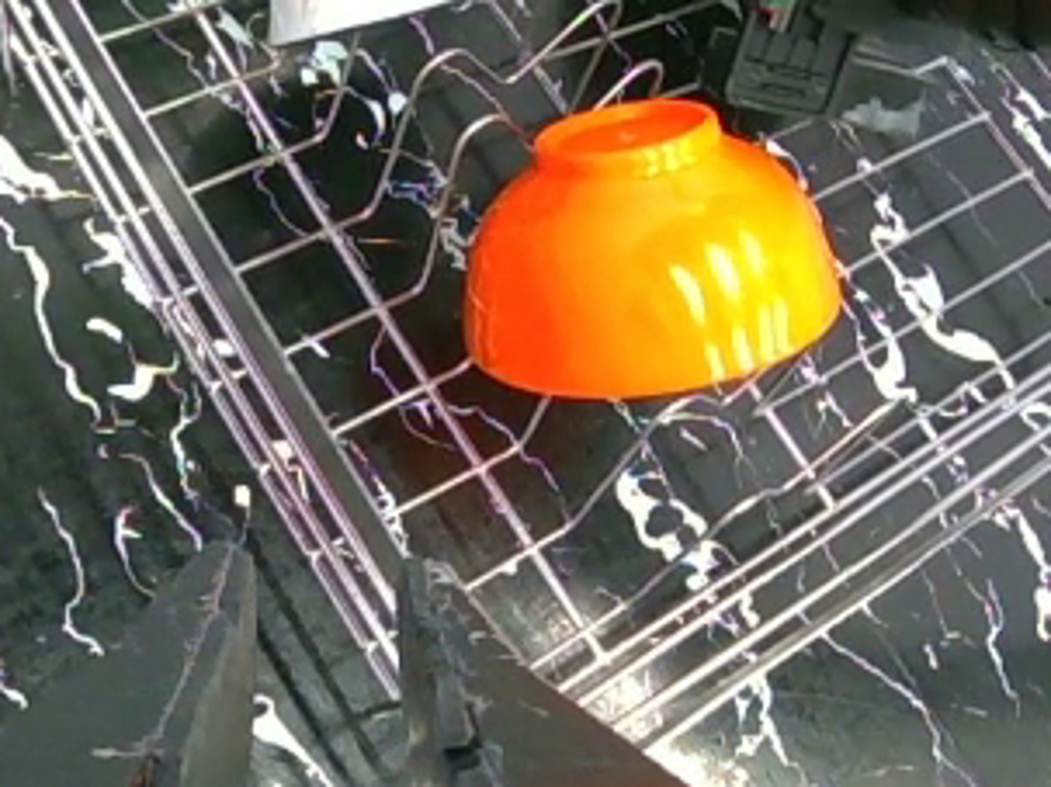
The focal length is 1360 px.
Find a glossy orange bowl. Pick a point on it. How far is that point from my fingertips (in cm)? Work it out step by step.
Where the fingertips would meet: pixel (331, 590), depth ~ 14.9 cm
Glossy orange bowl: pixel (657, 261), depth ~ 36.9 cm
Ahead = object depth - fingertip depth = 36.9 - 14.9 = 22.0 cm
Right of the fingertips ~ 8.6 cm
Down from the fingertips ~ -6.1 cm
Distance = sqrt(ahead**2 + right**2 + down**2) = sqrt(22.0**2 + 8.6**2 + (-6.1)**2) = 24.4 cm
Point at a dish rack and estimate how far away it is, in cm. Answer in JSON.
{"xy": [1049, 247], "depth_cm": 57.9}
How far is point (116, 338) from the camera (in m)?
0.426
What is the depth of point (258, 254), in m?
0.453
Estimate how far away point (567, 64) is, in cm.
53.1
